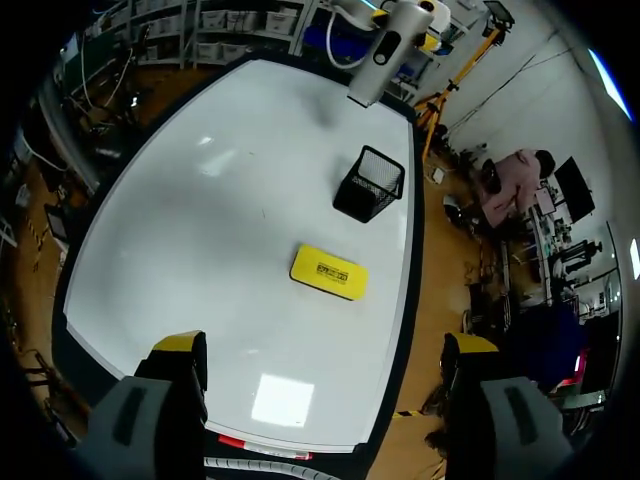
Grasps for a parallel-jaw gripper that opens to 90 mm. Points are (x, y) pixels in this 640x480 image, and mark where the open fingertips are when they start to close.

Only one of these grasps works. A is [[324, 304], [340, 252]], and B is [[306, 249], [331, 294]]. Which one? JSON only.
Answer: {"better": "A", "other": "too_narrow"}

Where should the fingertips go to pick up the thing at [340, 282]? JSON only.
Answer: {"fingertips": [[320, 298], [335, 254]]}

